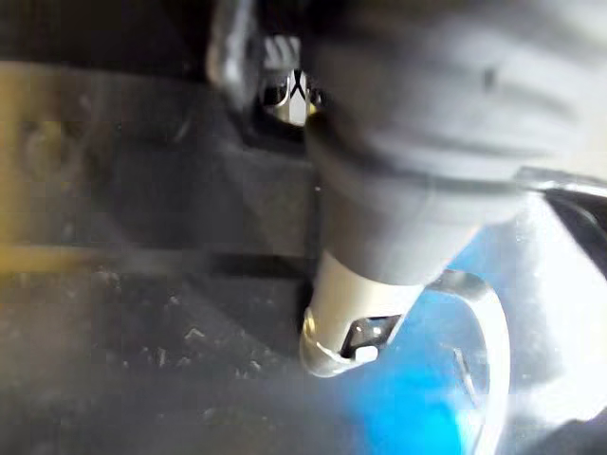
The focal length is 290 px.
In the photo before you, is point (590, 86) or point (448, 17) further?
point (448, 17)

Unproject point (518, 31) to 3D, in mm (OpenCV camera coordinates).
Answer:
(36, -36, 50)

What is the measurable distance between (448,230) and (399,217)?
14mm

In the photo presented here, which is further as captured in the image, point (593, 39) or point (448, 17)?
point (448, 17)

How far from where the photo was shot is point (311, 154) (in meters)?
0.081

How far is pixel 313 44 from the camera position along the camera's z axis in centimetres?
6.3

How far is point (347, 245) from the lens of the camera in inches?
3.39

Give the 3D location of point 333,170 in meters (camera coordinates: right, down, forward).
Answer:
(0.006, -0.017, 0.074)

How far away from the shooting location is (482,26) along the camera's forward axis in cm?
6.4

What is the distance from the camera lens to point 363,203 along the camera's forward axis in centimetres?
7.3

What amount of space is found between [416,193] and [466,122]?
0.056 feet

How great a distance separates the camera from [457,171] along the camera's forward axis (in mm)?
64

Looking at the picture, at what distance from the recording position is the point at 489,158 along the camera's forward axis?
0.207 ft

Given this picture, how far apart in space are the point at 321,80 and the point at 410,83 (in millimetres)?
21

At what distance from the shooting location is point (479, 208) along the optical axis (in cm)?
6.8

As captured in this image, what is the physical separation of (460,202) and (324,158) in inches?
1.36

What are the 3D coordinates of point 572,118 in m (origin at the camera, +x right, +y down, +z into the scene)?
(0.055, -0.025, 0.061)

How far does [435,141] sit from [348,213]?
28 mm

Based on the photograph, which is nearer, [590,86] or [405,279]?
[590,86]

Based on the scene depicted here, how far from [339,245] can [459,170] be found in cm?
3.9

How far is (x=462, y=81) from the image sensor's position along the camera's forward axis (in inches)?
2.37
